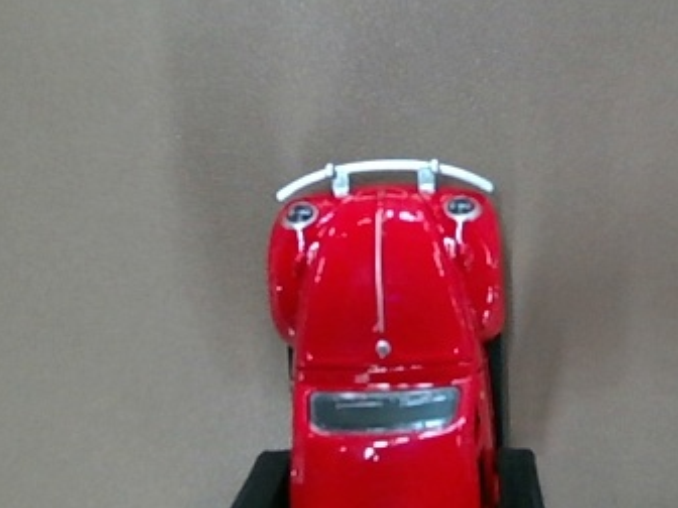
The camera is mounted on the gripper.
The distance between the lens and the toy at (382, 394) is 0.134 m.
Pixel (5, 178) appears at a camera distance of 0.176 m.
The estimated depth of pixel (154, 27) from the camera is 0.166 m.
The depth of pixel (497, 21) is 0.155 m.
